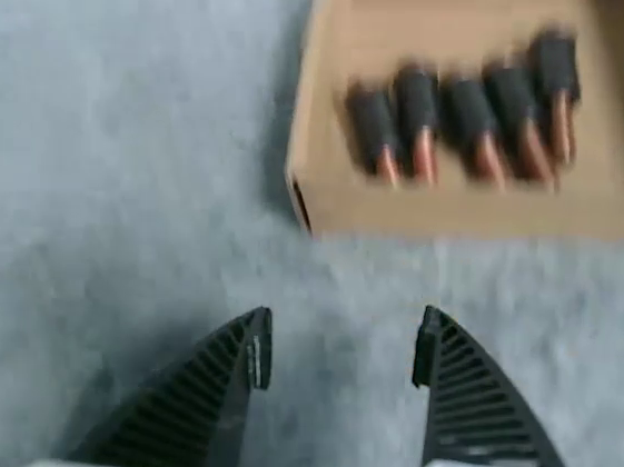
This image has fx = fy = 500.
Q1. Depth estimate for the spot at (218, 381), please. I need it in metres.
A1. 0.099 m

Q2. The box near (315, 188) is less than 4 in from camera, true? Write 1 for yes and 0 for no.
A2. 0

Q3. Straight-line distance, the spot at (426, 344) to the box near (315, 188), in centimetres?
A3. 7.4 cm

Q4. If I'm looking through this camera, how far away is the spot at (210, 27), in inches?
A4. 11.1 in

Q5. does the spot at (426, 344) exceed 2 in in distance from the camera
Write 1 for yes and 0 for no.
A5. 1

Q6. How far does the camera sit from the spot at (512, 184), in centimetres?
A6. 19.9 cm

